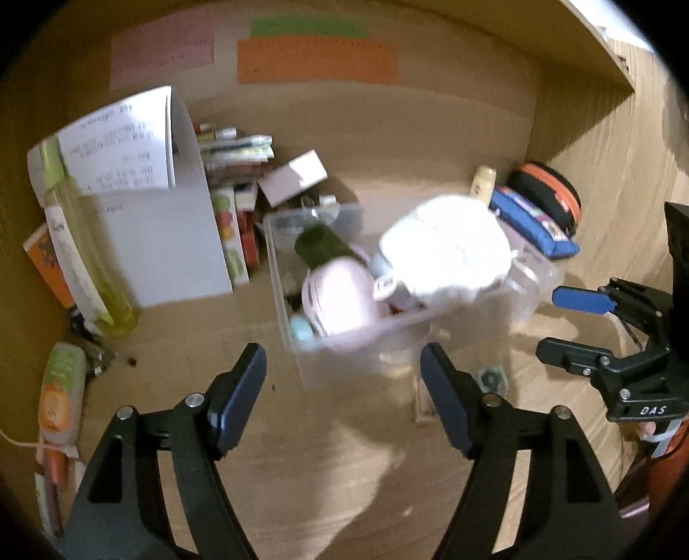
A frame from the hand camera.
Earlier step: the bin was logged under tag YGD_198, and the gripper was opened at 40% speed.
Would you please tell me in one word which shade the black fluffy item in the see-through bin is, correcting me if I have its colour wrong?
White
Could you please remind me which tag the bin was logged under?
The bin was logged under tag YGD_198.
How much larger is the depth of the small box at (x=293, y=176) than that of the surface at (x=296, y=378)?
6.6cm.
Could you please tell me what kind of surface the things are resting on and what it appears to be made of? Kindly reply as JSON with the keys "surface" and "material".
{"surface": "desk or shelf", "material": "wood"}
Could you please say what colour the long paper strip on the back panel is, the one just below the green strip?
It is orange.
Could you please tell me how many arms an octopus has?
Eight arms
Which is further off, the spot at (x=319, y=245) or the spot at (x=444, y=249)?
The spot at (x=319, y=245), by depth.
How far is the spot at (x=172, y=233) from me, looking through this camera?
The depth is 21.1cm.
